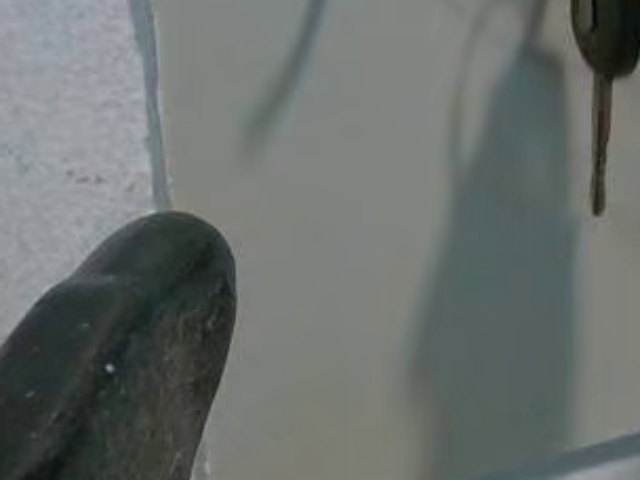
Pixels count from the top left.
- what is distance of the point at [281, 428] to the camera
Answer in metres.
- Estimated at 0.241 metres.
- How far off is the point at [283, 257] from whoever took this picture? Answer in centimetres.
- Approximately 22.7 centimetres.
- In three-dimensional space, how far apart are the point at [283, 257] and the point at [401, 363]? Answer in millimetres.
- I get 47 millimetres.
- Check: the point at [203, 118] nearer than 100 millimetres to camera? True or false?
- False
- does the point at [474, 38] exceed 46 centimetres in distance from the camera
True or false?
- False
